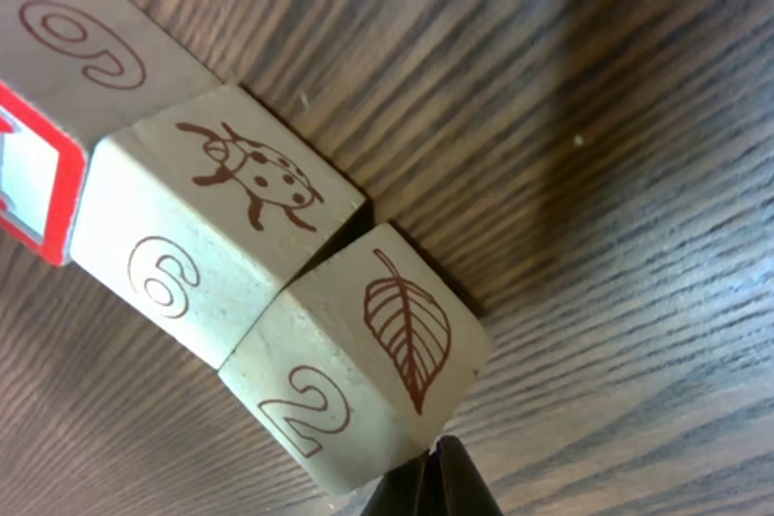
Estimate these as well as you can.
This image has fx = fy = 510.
| width (the pale block seen at [352, 367]) | 1.5 in |
| distance camera to the red-bordered block seen at [10, 160] | 2.9 in |
| the pale block seen at [352, 367] z-depth | 2.9 in |
